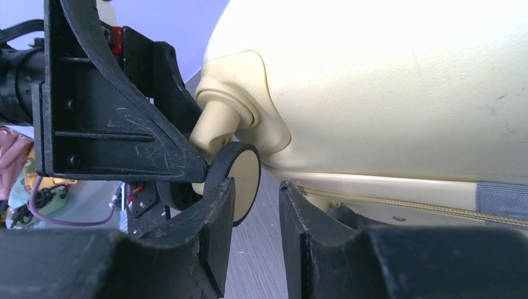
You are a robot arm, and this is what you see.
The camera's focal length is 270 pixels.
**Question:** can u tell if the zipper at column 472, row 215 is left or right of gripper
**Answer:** Going by the photo, right.

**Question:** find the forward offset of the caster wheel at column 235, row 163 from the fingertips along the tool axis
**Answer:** 1.3 cm along the approach axis.

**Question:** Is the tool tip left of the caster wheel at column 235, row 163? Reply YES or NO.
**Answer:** NO.

